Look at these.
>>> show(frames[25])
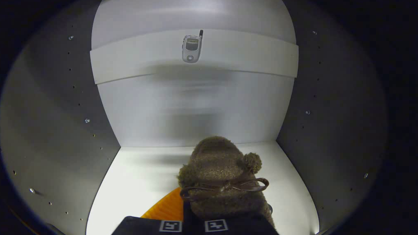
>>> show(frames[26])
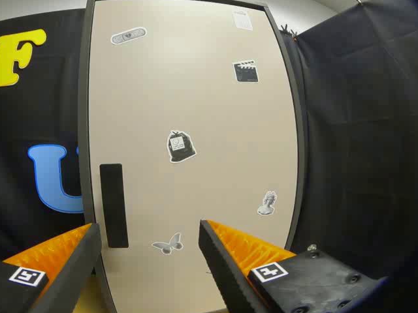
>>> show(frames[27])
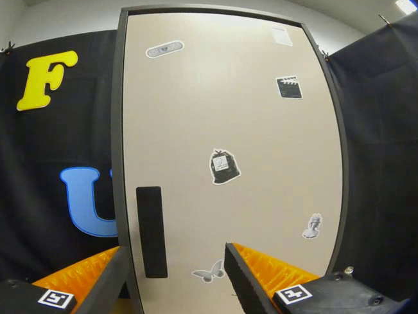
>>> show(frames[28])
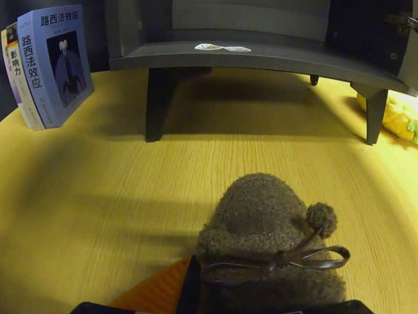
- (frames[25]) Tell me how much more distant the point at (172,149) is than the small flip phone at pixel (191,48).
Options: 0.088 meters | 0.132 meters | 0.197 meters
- 0.088 meters
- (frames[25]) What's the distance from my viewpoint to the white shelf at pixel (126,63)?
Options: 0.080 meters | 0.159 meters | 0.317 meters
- 0.159 meters
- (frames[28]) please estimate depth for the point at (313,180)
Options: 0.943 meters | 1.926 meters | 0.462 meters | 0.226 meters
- 0.226 meters
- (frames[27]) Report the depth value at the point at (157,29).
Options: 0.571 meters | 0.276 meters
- 0.276 meters
